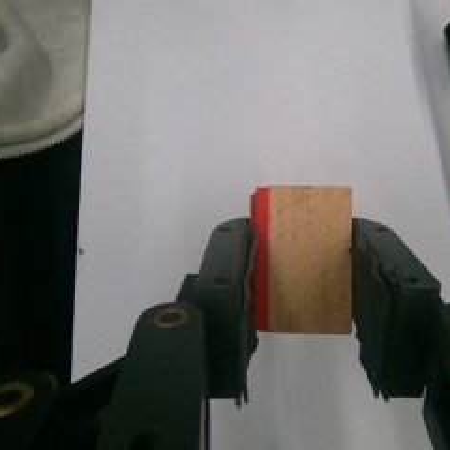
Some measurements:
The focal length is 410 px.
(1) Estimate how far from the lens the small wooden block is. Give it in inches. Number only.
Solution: 3.2
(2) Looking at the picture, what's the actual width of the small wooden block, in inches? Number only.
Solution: 0.8
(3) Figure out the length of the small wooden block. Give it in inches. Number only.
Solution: 1.2
